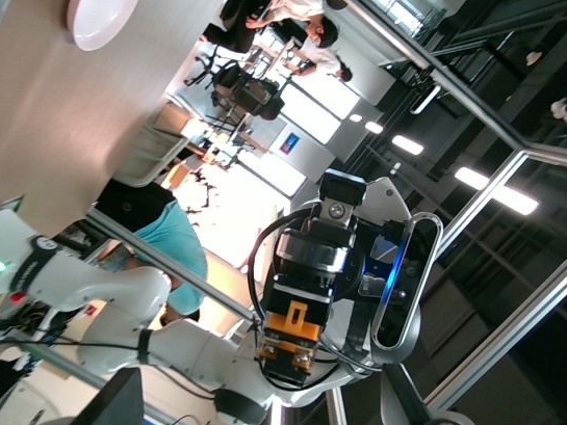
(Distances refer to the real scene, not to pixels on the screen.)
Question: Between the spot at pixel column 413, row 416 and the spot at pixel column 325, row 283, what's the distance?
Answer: 22 cm

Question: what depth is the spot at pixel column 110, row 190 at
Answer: 170 cm

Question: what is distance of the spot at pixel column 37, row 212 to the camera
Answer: 104 cm

